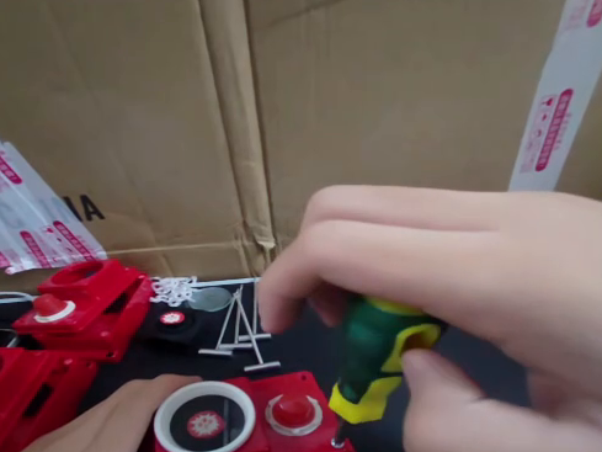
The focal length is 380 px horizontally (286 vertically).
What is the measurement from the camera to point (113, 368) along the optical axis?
290mm

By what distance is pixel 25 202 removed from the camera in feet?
1.078

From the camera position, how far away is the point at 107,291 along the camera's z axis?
1.046 ft

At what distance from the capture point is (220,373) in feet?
0.969

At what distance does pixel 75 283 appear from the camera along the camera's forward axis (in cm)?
31.9

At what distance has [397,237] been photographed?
87mm

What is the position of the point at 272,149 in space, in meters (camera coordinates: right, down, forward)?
(-0.025, -0.081, 0.348)

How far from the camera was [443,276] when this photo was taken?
0.078 metres

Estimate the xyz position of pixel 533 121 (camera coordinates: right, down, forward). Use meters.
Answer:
(0.188, -0.105, 0.364)

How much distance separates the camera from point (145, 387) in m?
0.186

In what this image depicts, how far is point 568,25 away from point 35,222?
1.495ft

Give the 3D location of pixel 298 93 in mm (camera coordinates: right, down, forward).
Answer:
(-4, -127, 326)

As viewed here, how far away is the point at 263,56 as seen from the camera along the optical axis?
0.307 meters
